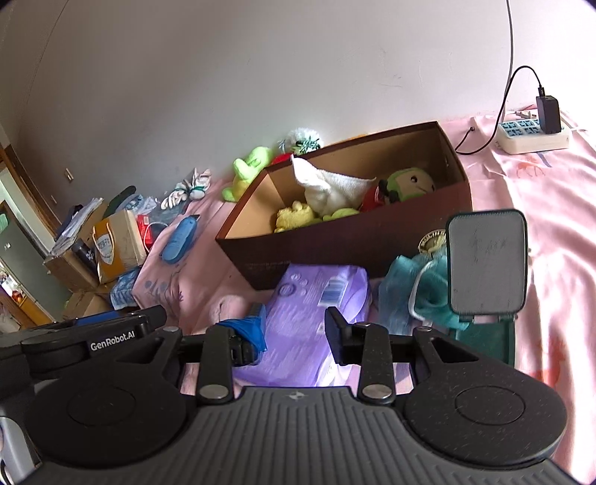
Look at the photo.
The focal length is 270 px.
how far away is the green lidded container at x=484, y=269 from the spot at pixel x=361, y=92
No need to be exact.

roughly 59 cm

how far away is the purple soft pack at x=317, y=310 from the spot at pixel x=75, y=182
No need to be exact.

roughly 178 cm

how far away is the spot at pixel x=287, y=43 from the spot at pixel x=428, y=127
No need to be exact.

roughly 45 cm

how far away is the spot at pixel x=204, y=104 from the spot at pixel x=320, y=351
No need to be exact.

roughly 81 cm

